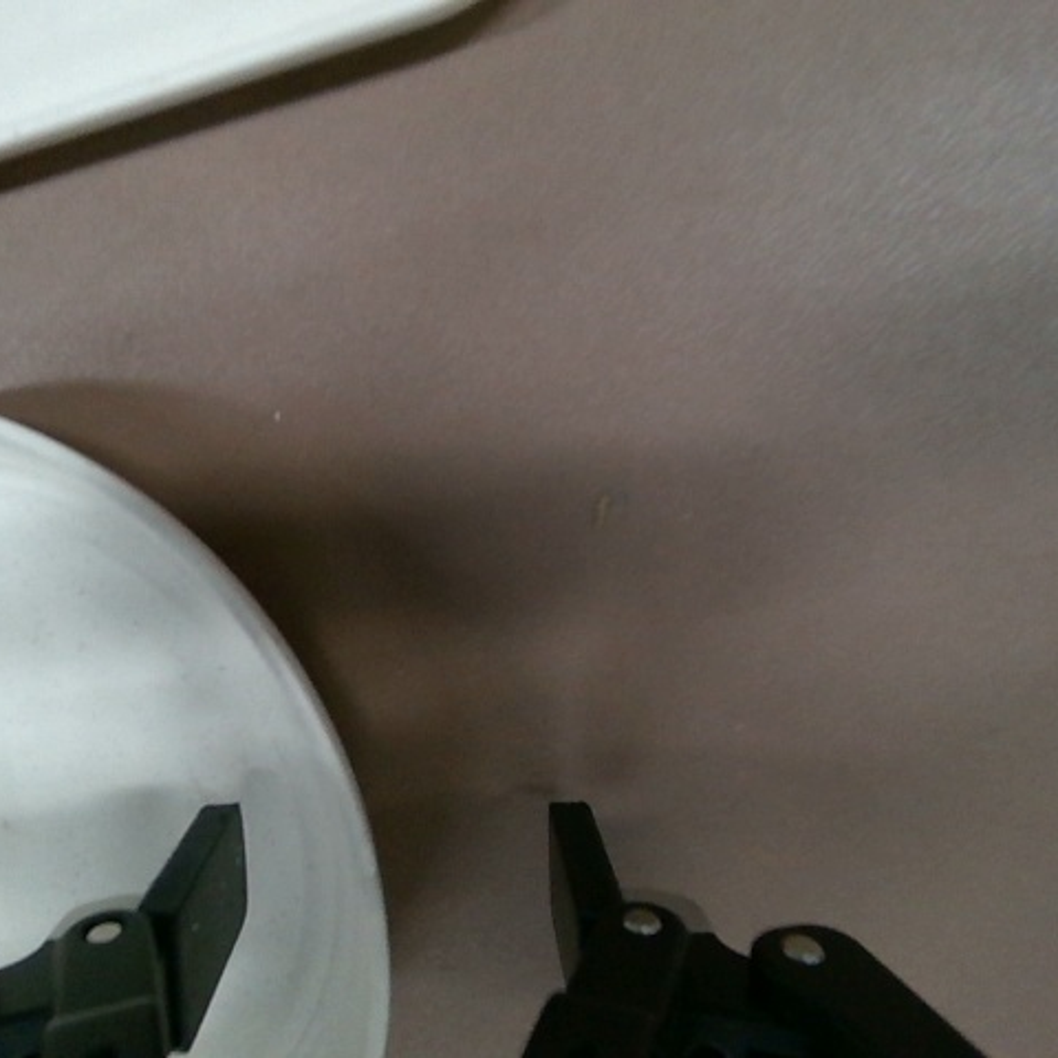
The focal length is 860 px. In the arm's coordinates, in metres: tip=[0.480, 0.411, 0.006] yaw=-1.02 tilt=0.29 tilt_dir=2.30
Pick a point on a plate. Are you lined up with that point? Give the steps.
Plate: pixel (16, 666)
Going straight down, the gripper lands at: (394, 843)
Error right in the image ≈ -0.087 m
Error up in the image ≈ 0.028 m
Image right, in the arm's axes = (cos(yaw), sin(yaw)) = (cos(-1.02), sin(-1.02)) = (0.523, -0.852)
Image up, in the arm's axes = (-sin(yaw), cos(yaw)) = (0.852, 0.523)
Move = error right * image right + error up * image up = -0.087 * (0.523, -0.852) + 0.028 * (0.852, 0.523) = (-0.022, 0.089) m
Target = tip + move = (0.480, 0.411) + (-0.022, 0.089) = (0.458, 0.500) m
Distance to move = sqrt((-0.022)^2 + 0.089^2) = 0.092 m
Lined up (within 0.02 m)? 0.092 >= 0.02, so no
